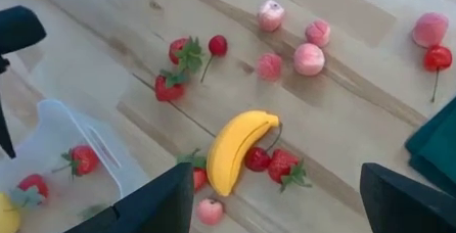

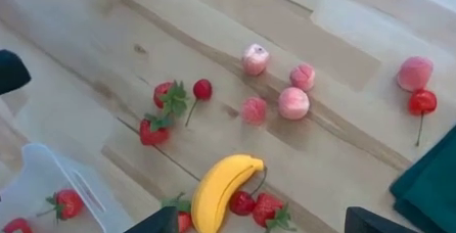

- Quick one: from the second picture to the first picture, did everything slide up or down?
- Up.
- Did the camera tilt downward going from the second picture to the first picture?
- Yes.
